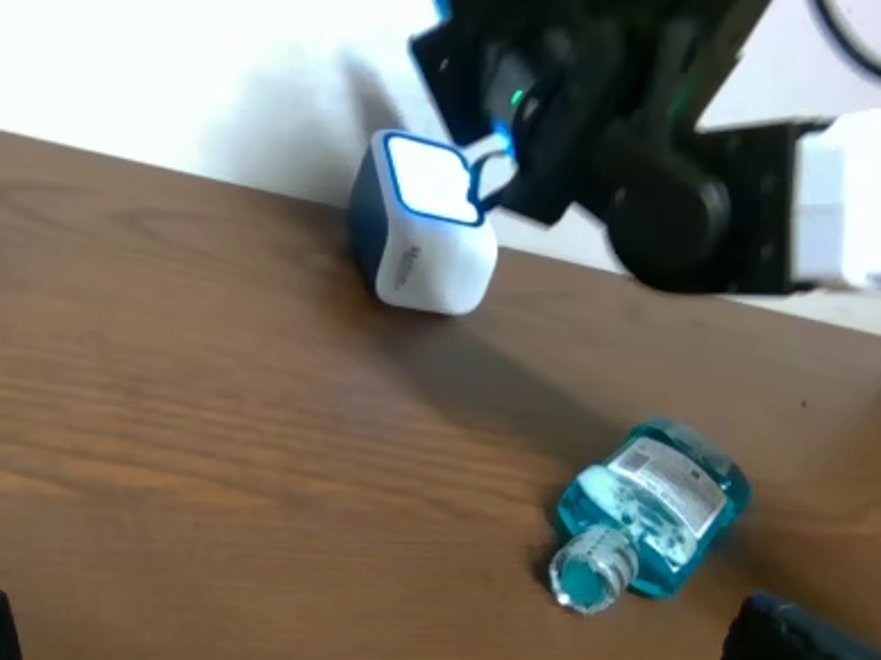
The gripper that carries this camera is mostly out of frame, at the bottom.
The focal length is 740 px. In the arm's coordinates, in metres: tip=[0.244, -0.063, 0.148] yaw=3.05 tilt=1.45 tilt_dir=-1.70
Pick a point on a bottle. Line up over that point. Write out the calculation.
Bottle: at (657, 500)
Going straight down, the gripper lands: below the picture
Offset right in the picture ≈ 0.196 m
Offset up in the picture ≈ 0.213 m
Picture right, in the arm's axes = (cos(yaw), sin(yaw)) = (cos(3.05), sin(3.05)) = (-0.996, 0.091)
Picture up, in the arm's axes = (-sin(yaw), cos(yaw)) = (-0.091, -0.996)
Move = offset right × picture right + offset up × picture up = 0.196 × (-0.996, 0.091) + 0.213 × (-0.091, -0.996) = (-0.215, -0.194) m
Target = tip + move = (0.244, -0.063) + (-0.215, -0.194) = (0.029, -0.257) m
Length of the move = √((-0.215)² + (-0.194)²) = 0.290 m
Already lined up (within 0.02 m)? 0.290 ≥ 0.02, so no
